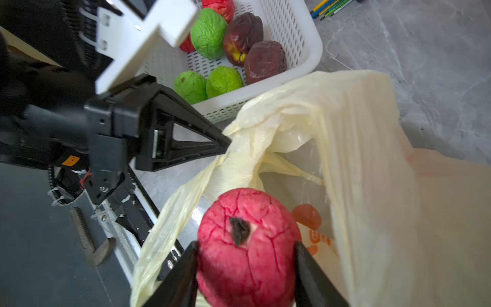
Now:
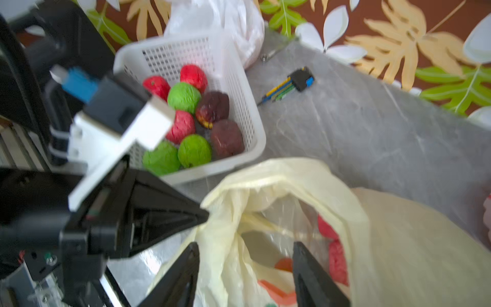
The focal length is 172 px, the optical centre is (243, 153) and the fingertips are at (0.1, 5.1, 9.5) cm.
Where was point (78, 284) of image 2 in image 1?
[104, 170]
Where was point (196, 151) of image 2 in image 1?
[225, 84]
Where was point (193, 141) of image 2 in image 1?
[222, 72]
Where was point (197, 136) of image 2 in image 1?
[226, 69]
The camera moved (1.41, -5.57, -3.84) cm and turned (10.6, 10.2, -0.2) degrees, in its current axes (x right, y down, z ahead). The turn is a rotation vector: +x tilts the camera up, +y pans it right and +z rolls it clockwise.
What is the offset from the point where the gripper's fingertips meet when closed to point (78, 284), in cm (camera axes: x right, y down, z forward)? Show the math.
Match in image 1: (104, 170)
Lens distortion: small, but non-square pixels can throw off triangulation
Depth by eye: about 11.7 cm
Right of the camera: about -11.3 cm
Down from the camera: about 8.3 cm
Offset = (right, down, depth) - fingertips = (-11.3, 8.3, 11.7) - (0.1, 5.1, 9.5) = (-11.4, 3.2, 2.2) cm
If I closed now, would that point be between the fingertips? no
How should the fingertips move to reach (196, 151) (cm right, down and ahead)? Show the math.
Match in image 1: (225, 84)
Lens distortion: small, but non-square pixels can throw off triangulation
Depth by eye: about 31.6 cm
Right of the camera: about -8.8 cm
Down from the camera: about -0.2 cm
Offset = (right, down, depth) - fingertips = (-8.8, -0.2, 31.6) - (0.1, 5.1, 9.5) = (-8.9, -5.3, 22.1) cm
If I closed now, would that point be between the fingertips? no
